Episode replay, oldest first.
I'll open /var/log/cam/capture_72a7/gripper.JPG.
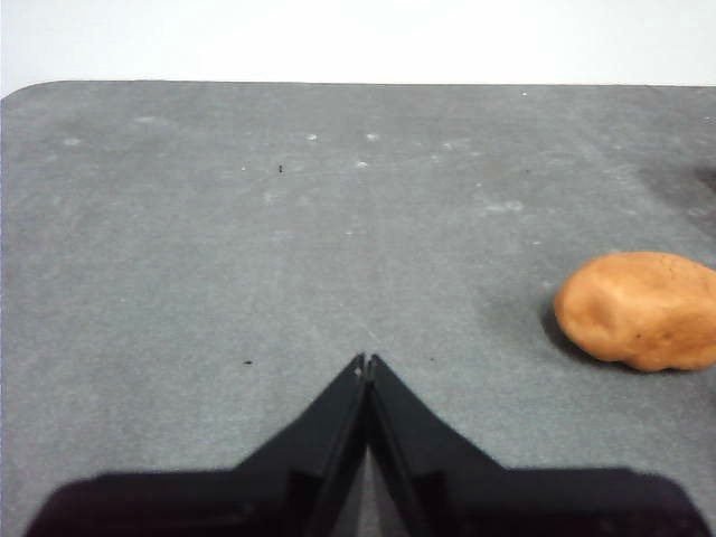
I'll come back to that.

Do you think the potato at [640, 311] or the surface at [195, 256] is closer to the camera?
The potato at [640, 311].

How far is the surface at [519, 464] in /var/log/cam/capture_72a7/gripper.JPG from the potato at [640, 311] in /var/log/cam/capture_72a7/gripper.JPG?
~9.3 centimetres.

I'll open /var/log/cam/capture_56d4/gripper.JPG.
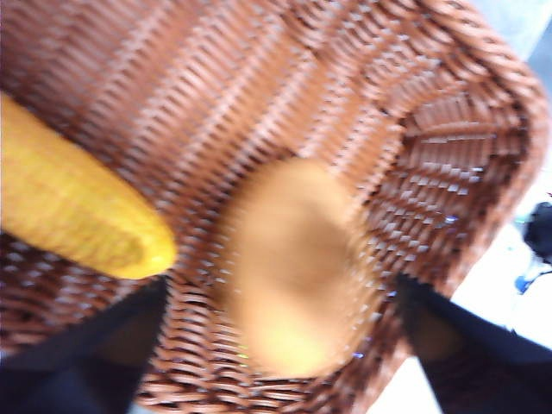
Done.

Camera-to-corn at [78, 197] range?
~15.9 centimetres.

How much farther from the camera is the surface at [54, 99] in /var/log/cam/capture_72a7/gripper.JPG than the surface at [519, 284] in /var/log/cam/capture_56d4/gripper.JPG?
21.7 centimetres.

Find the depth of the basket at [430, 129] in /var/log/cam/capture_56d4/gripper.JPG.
~23.1 centimetres.

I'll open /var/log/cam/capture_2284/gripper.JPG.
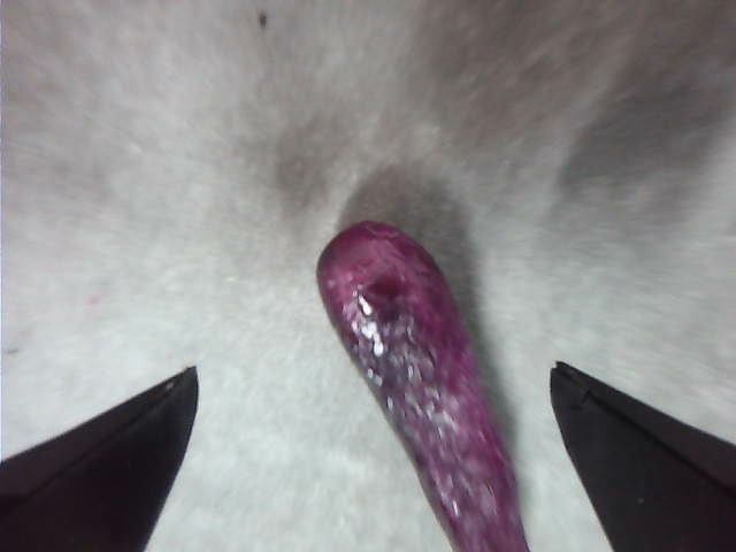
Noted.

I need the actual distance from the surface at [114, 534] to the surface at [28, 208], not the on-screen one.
~12.3 centimetres.

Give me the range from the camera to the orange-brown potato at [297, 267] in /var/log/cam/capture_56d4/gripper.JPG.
~19.7 centimetres.

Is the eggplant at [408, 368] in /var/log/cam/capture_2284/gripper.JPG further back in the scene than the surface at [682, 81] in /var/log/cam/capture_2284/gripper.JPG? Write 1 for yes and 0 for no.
0

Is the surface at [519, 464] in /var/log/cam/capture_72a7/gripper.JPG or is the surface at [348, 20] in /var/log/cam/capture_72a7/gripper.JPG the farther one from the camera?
The surface at [348, 20] in /var/log/cam/capture_72a7/gripper.JPG.

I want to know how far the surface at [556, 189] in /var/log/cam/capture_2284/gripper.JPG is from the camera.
~19.3 centimetres.

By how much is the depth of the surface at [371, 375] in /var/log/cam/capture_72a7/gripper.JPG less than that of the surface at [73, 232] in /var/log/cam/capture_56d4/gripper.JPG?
4.5 centimetres.

